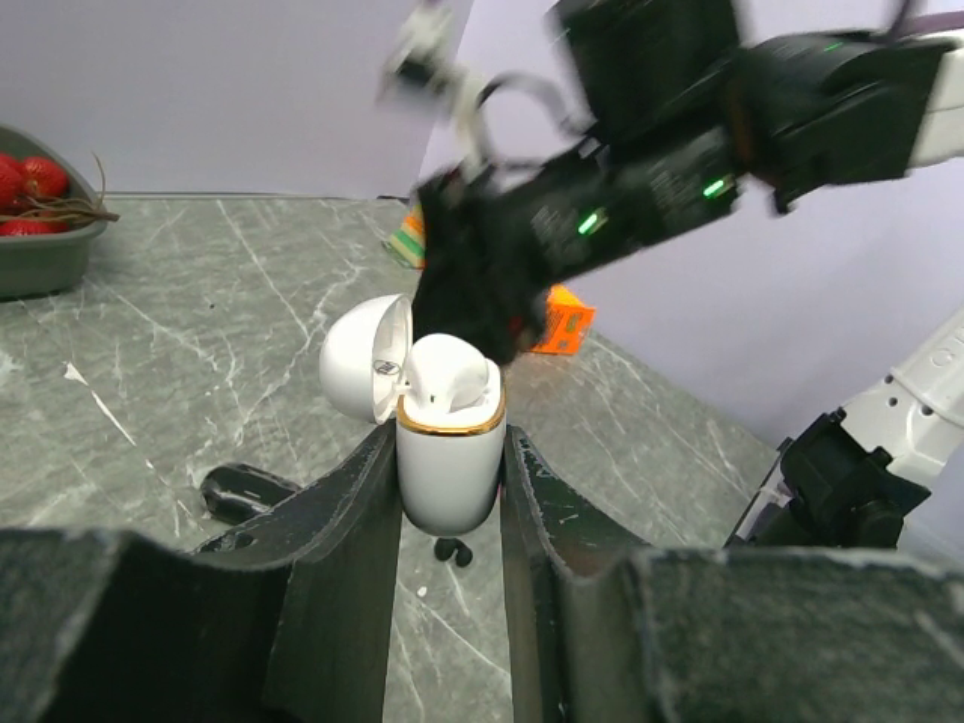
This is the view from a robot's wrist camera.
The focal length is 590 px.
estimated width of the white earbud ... 1.7 cm
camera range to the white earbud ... 11.7 cm
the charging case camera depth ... 11.5 cm
